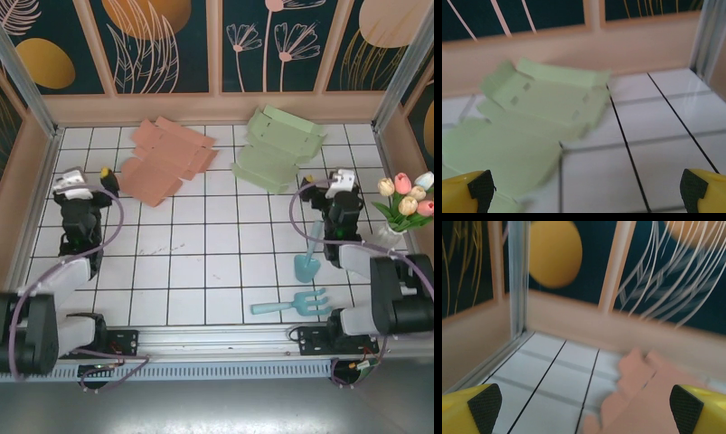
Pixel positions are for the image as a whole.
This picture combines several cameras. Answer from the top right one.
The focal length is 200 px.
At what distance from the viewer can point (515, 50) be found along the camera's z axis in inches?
17.18

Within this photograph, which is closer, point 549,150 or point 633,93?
point 549,150

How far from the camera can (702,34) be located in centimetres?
44.5

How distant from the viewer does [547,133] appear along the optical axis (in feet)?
1.087

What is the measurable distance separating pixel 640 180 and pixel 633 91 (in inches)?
7.81

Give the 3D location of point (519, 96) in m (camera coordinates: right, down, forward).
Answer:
(-0.140, -0.022, 0.430)

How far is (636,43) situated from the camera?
1.484 ft

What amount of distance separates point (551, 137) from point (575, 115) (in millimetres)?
64

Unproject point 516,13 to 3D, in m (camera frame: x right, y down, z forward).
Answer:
(-0.136, -0.186, 0.394)

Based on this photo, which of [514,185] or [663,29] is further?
[663,29]

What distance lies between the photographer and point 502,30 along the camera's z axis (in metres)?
0.410

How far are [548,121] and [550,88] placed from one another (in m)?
0.111

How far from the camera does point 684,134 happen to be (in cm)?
30.3

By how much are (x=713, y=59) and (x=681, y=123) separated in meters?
0.227

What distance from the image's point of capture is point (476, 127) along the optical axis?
14.21 inches

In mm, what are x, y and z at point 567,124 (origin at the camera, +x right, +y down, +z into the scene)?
(-28, 32, 344)

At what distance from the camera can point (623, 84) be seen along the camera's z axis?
0.429 m

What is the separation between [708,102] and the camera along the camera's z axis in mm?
357

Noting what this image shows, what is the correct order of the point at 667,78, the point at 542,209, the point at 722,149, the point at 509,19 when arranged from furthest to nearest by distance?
the point at 667,78, the point at 509,19, the point at 722,149, the point at 542,209

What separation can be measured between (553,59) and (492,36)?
138 millimetres

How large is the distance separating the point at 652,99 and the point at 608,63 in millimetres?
149

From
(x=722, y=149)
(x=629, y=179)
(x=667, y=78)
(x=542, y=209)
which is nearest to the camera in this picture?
(x=542, y=209)

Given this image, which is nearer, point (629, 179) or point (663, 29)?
point (629, 179)
